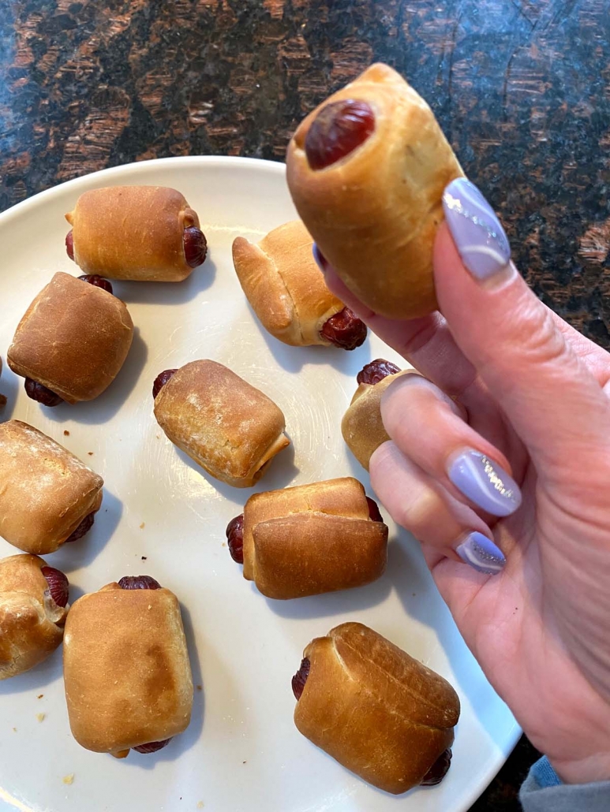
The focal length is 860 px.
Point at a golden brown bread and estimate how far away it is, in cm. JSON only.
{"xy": [379, 195], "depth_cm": 16.1}
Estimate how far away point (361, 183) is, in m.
0.159
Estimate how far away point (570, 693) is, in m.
0.206
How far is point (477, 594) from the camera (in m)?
0.228
